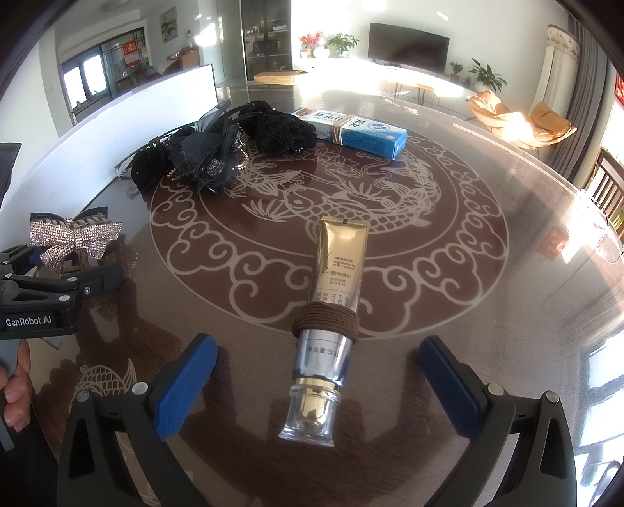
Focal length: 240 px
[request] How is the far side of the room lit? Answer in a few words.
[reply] Brightly, with strong sunlight
[request] Depth-wise, the spot at x=175, y=370 or the blue medicine box @ x=358, y=130: which comes first? Reply in plain English.
[reply] Between the blue medicine box @ x=358, y=130 and the spot at x=175, y=370, the nearer to the camera turns out to be the spot at x=175, y=370.
[request] How far into the scene is the spot at x=479, y=275, counting from the camera in centimetres? Reply in plain English.
[reply] The camera is separated from the spot at x=479, y=275 by 13.9 cm.
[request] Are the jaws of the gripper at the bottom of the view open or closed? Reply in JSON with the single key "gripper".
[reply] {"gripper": "open"}
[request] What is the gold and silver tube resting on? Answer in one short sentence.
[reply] The tube is resting on a dark brown table with a decorative pattern.
[request] From where this photo was taken, how far away is the spot at x=132, y=335 in centimetres? Reply in plain English.
[reply] Looking through the camera, the spot at x=132, y=335 is about 11.3 cm away.
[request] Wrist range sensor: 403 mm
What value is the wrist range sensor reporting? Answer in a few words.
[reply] 403 mm
